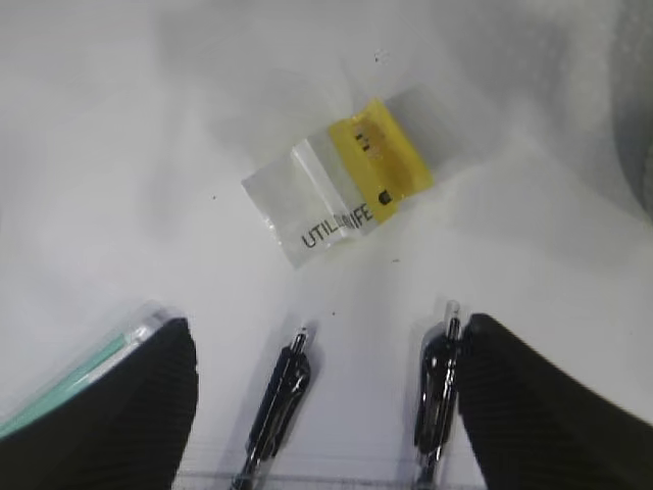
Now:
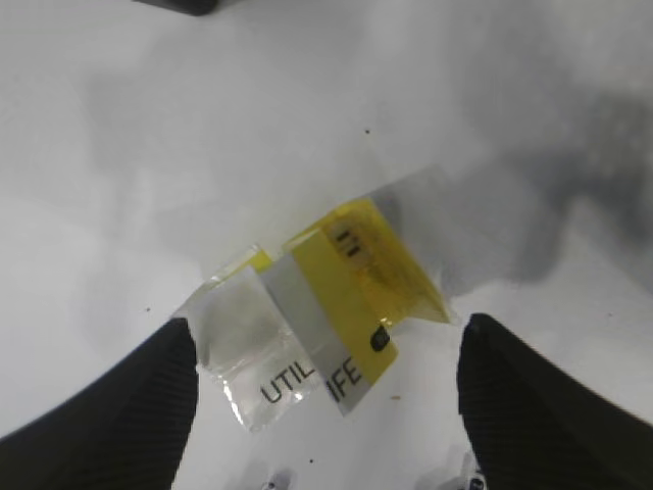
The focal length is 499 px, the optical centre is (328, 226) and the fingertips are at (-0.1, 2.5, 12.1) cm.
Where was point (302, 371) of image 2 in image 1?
[330, 227]
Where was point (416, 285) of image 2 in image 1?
[413, 167]
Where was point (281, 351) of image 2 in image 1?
[315, 212]
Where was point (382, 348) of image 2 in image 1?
[386, 203]
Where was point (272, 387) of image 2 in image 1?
[309, 236]
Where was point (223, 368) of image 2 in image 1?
[275, 219]
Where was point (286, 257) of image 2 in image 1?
[322, 133]
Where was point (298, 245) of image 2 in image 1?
[330, 125]
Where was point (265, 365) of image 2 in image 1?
[304, 221]
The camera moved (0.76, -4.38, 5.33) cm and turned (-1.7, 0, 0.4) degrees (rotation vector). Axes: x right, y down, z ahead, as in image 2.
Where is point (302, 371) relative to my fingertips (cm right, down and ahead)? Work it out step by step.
Match in image 1: (330, 227)
Lens distortion: small
With the camera's turn undone = (330, 227) rotated by (1.7, 0, -0.4) degrees = (330, 212)
Disparity in y = 212 - 371 = -159 px
Pixels from centre = 212 - 226 = -14 px
Depth = (focal length * move down - pixels from centre * move ahead) / disparity = (499 * (-4.38) - (-14) * 5.33) / (-159) = (-2185.62 - (-74.62)) / (-159) = -2111 / (-159) = 13.3 cm
Right of the camera = (x - centre x) * depth / focal length = (302 - 328) * 13.3 / 499 = -0.7 cm
Down from the camera = (y - centre y) * depth / focal length = (371 - 226) * 13.3 / 499 = 3.9 cm
Offset = (right, down, depth) - fingertips = (-0.7, 3.9, 13.3) - (-0.1, 2.5, 12.1) = (-0.6, 1.4, 1.2) cm
If I closed now, would that point be between the fingertips? maybe
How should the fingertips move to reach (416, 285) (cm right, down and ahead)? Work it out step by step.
Match in image 1: (413, 167)
Lens distortion: small
With the camera's turn undone = (413, 167) rotated by (1.7, 0, -0.4) degrees = (413, 151)
Disparity in y = 151 - 285 = -134 px
Pixels from centre = 151 - 226 = -75 px
Depth = (focal length * move down - pixels from centre * move ahead) / disparity = (499 * (-4.38) - (-75) * 5.33) / (-134) = (-2185.62 - (-399.75)) / (-134) = -1785.87 / (-134) = 13.3 cm
Right of the camera = (x - centre x) * depth / focal length = (416 - 328) * 13.3 / 499 = 2.3 cm
Down from the camera = (y - centre y) * depth / focal length = (285 - 226) * 13.3 / 499 = 1.6 cm
Offset = (right, down, depth) - fingertips = (2.3, 1.6, 13.3) - (-0.1, 2.5, 12.1) = (2.4, -0.9, 1.2) cm
If I closed now, would that point be between the fingertips? no
